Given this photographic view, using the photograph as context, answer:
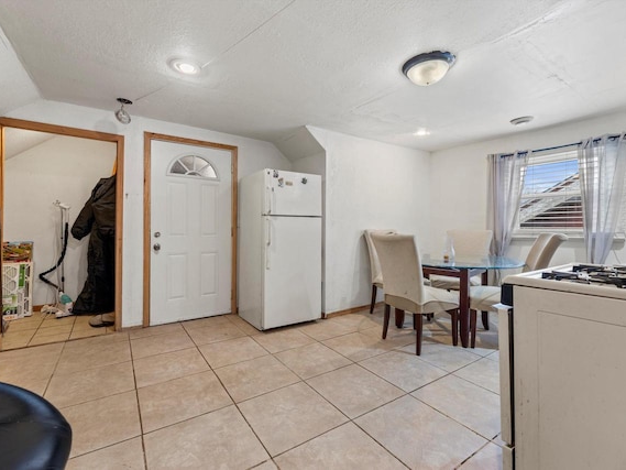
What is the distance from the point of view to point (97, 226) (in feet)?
11.6

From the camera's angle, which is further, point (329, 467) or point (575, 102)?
point (575, 102)

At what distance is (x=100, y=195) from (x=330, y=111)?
2978 mm

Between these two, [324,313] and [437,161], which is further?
[437,161]

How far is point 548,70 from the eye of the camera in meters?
2.17

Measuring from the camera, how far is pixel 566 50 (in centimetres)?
191

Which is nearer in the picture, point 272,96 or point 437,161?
point 272,96

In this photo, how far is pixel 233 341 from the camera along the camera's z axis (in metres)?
2.72

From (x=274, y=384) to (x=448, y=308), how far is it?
160cm

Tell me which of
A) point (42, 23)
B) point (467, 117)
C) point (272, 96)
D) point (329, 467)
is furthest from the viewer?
point (467, 117)

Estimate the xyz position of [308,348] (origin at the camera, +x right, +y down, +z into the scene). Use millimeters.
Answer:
(-44, 1023, 2598)

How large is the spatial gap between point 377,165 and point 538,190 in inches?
76.0

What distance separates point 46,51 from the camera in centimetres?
184

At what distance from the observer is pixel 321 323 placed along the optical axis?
3296 millimetres

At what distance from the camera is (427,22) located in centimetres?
162

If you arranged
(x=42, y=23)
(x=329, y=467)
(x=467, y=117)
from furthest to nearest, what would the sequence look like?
1. (x=467, y=117)
2. (x=42, y=23)
3. (x=329, y=467)

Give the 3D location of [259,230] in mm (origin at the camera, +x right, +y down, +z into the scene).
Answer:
(-577, -47, 3042)

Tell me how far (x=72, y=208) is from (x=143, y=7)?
3.38 m

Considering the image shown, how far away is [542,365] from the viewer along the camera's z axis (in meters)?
1.00

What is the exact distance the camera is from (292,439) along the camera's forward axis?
4.88 feet

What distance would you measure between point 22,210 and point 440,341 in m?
5.09

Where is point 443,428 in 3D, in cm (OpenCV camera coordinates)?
(71, 106, 159)

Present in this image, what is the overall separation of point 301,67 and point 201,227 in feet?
6.92
